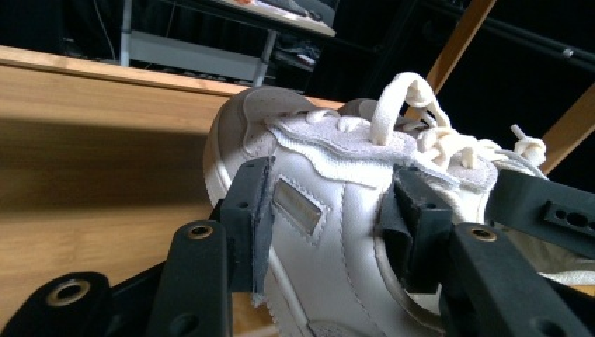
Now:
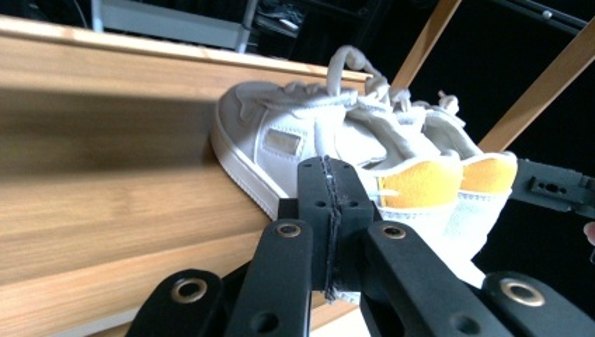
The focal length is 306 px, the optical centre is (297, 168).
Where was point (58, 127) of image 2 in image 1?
[21, 158]
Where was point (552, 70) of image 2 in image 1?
[576, 110]
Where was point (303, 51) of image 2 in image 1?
[319, 85]
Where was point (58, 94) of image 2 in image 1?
[32, 123]
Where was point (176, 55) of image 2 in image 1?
[172, 85]
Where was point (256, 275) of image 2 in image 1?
on the gripper
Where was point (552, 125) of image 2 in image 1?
[578, 165]
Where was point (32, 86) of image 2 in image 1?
[7, 114]
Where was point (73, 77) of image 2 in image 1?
[55, 106]
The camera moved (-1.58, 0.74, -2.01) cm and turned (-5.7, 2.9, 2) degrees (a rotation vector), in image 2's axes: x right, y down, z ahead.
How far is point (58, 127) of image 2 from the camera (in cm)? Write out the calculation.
In image 1: (21, 158)
Lens distortion: small
Corrected for the turn = (21, 158) rotated by (5.7, -2.9, -2) degrees = (-11, 137)
Disparity in x = -11 − 58 = -69 px
Pixels from centre = -11 − 297 = -308 px
Depth = (focal length × move right − pixels from centre × move ahead) ÷ disparity = (306 × (-1.58) − (-308) × (-2.01)) ÷ (-69) = (-483.48 − 619.08) ÷ (-69) = -1102.56 ÷ (-69) = 16.0 cm
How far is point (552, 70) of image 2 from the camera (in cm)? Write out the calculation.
In image 1: (576, 110)
Lens distortion: small
Corrected for the turn = (576, 110) rotated by (5.7, -2.9, -2) degrees = (553, 72)
Disparity in y = 72 − 70 = 2 px, too small to triangulate
Depth by eye ≈ 25.9 cm
